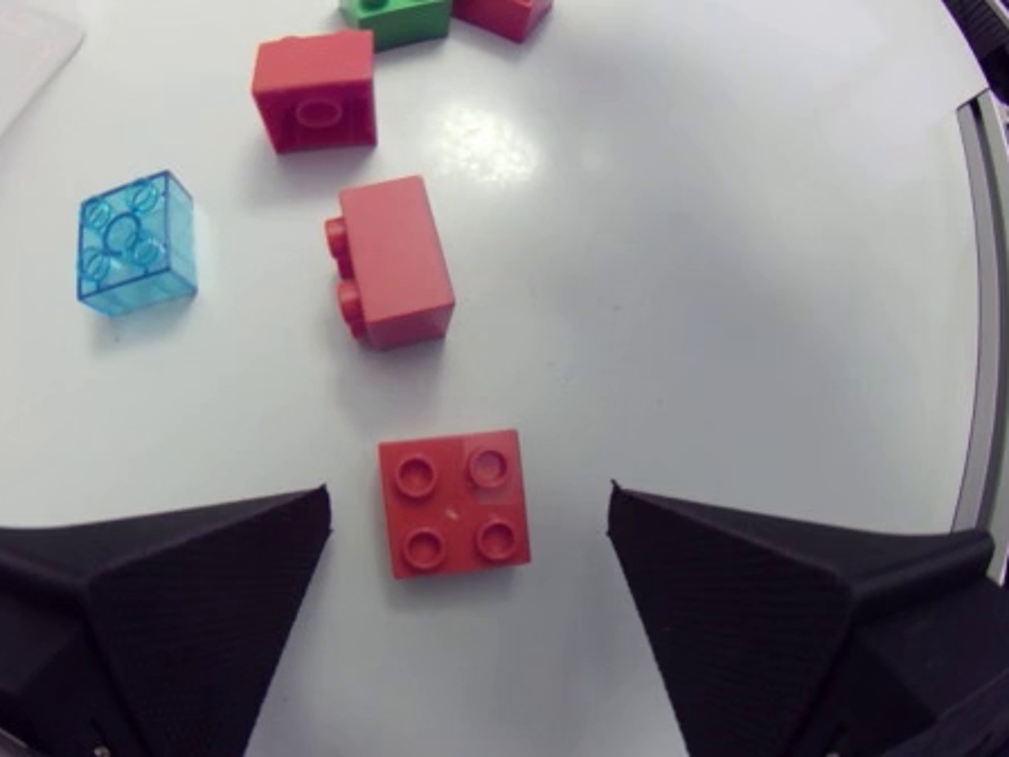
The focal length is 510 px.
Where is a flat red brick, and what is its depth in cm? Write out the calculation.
Location: (451, 501)
Opposite edges: (385, 511), (524, 497)
Size in the image = √((524 - 385)² + (511 - 497)²) = 140 px
True size ≈ 3.1 cm
Distance from the camera = focal length · true size / size in the image = 510 · 3.1 / 140 = 11.3 cm
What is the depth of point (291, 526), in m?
0.088
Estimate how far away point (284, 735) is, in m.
0.113
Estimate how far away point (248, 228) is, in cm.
13.4
